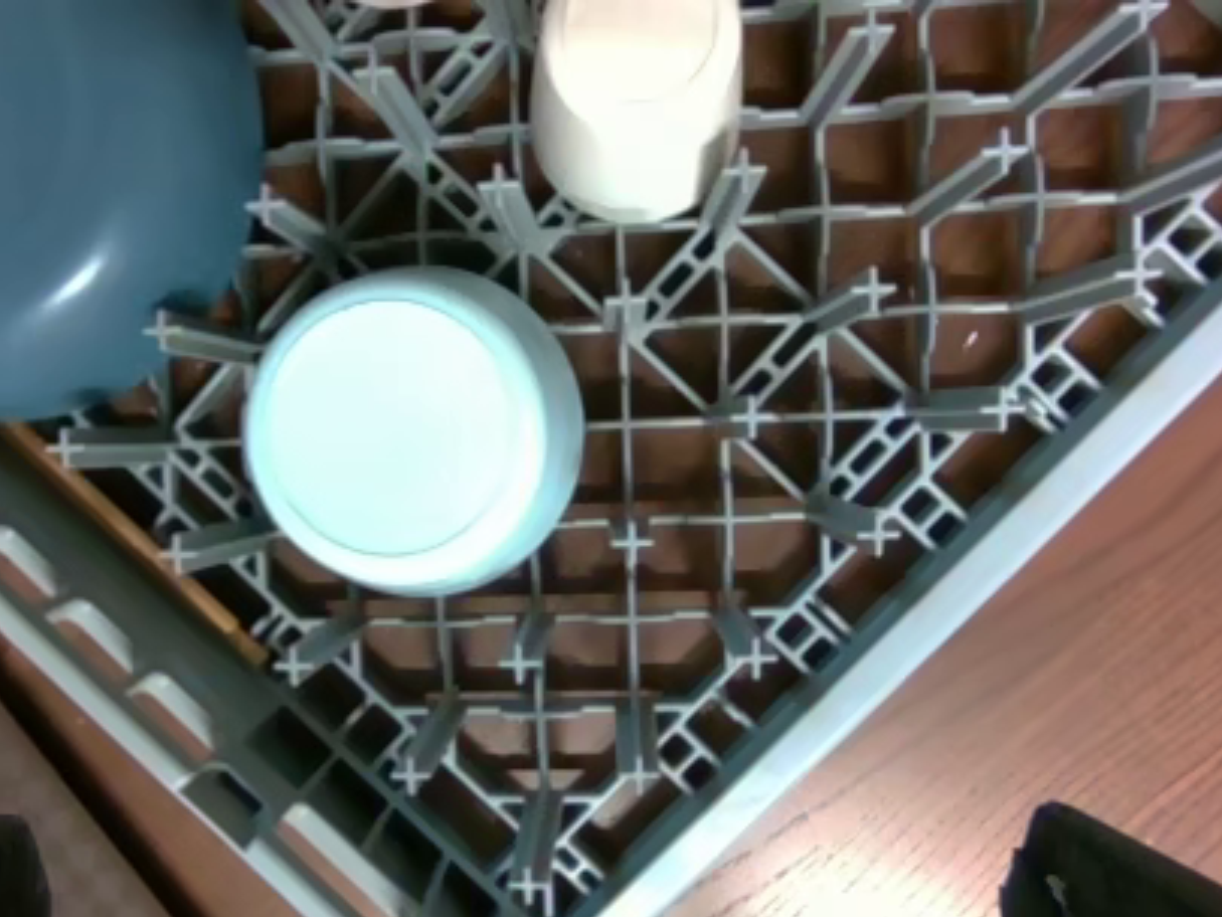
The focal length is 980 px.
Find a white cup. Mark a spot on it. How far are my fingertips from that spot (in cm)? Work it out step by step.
Where the fingertips would meet: at (508, 898), depth ≈ 9.5 cm
White cup: at (635, 73), depth ≈ 28.1 cm
Forward = object depth - fingertip depth = 28.1 - 9.5 = 18.6 cm
Right of the fingertips ≈ 3.6 cm
Down from the fingertips ≈ -16.9 cm
Straight-line distance = √(forward² + right² + down²) = √(18.6² + 3.6² + (-16.9)²) = 25.4 cm
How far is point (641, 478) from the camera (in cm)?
39.0
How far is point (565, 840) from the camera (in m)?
0.402
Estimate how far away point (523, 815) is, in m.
0.396
